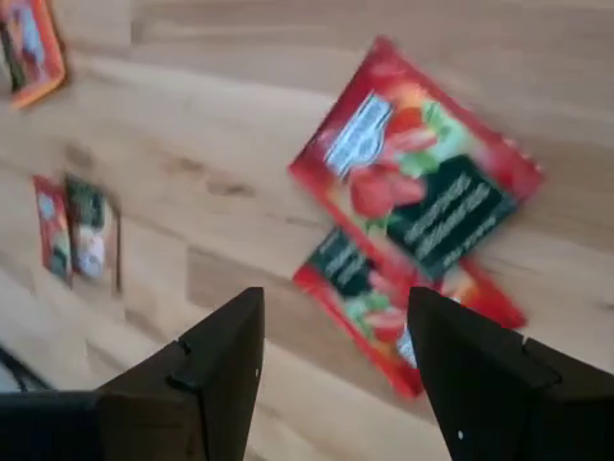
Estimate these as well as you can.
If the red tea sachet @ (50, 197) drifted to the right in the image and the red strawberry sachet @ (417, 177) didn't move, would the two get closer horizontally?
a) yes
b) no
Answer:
a)
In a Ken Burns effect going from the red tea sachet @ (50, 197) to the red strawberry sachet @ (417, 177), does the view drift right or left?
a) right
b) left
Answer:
a)
